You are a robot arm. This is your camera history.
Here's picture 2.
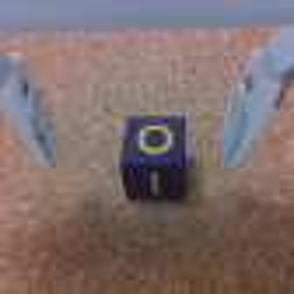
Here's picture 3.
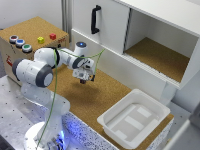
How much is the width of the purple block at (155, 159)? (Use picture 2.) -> I'd say 3.0 cm.
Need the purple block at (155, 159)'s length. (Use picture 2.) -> 4.4 cm end to end.
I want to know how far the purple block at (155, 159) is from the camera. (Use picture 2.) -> Its depth is about 18.5 cm.
